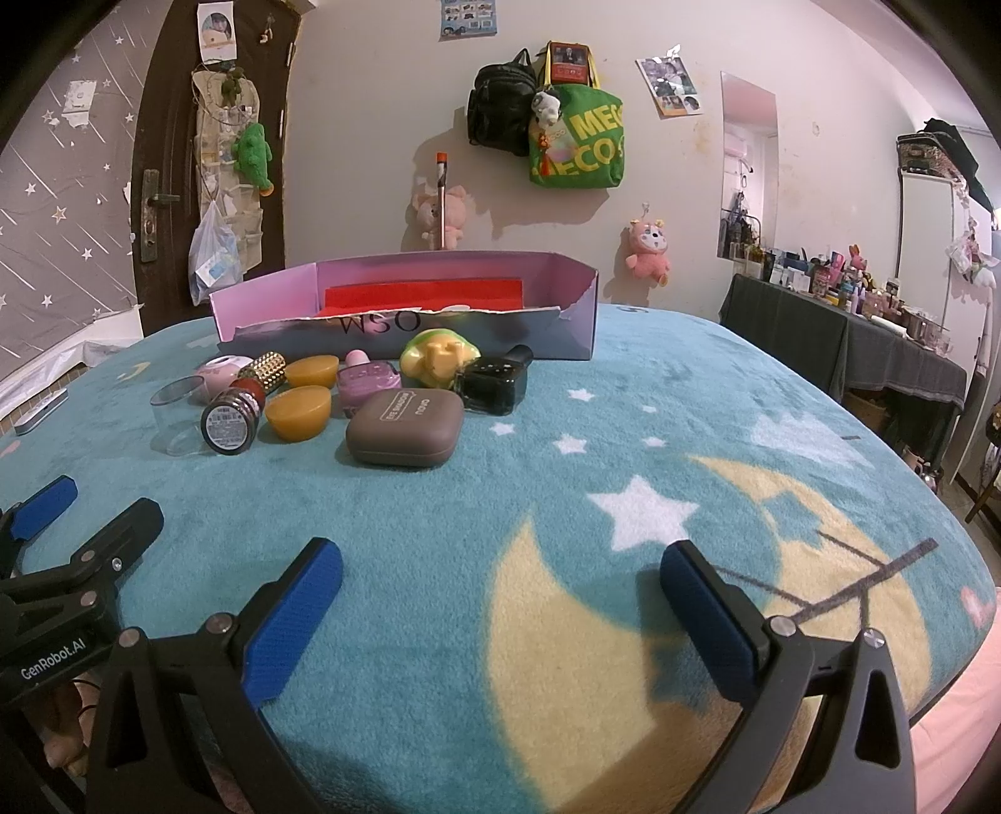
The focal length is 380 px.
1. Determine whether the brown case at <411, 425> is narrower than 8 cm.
Yep.
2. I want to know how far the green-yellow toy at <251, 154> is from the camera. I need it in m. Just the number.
0.761
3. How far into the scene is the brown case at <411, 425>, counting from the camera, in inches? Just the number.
6.1
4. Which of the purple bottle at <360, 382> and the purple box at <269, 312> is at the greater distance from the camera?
purple box
